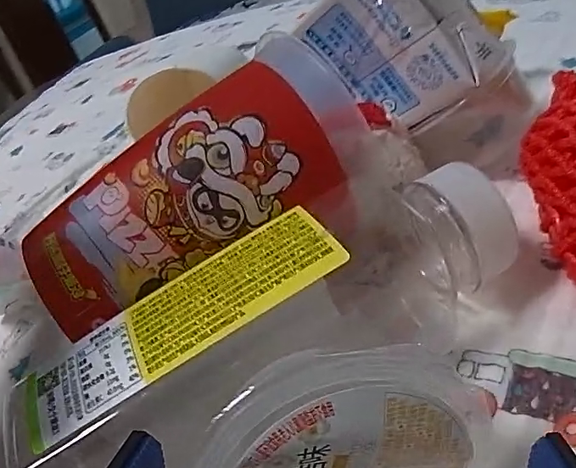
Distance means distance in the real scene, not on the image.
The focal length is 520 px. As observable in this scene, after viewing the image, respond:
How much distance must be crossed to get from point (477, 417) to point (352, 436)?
0.030 metres

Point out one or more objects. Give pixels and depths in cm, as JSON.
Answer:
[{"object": "yellow label", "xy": [240, 294], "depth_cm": 13.3}, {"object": "milk carton", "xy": [401, 40], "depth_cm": 18.2}]

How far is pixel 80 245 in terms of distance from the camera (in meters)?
0.155

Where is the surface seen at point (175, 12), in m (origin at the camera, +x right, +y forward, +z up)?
(-0.402, 1.679, 0.774)

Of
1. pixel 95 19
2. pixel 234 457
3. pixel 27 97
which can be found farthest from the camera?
pixel 95 19

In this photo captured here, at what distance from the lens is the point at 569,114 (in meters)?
0.153

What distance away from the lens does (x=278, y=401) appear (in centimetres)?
9.4

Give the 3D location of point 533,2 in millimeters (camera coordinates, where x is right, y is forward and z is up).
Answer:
(201, 382, 206)

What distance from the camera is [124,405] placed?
0.394 feet

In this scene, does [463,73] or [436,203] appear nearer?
[436,203]

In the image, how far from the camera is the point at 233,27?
24.50 inches

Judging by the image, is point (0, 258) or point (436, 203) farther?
point (0, 258)

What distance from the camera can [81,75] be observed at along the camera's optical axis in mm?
812

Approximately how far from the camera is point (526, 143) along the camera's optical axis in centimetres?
16.6

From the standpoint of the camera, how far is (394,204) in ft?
0.496

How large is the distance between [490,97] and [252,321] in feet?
0.438

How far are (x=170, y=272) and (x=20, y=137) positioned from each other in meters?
0.613

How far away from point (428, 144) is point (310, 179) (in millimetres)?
76
